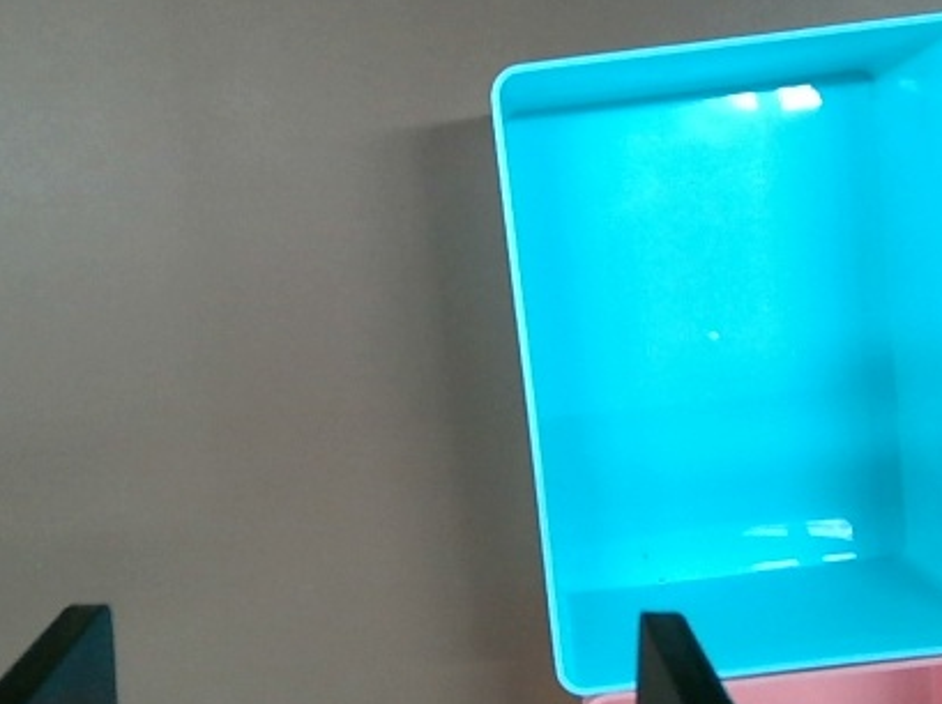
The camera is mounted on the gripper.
What distance is the blue bin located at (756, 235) from the camera at? No need to be exact.
Answer: Its depth is about 52 cm.
Q: lateral offset of the blue bin from the end effector's fingertips. No need to be exact.
Answer: 20 cm right.
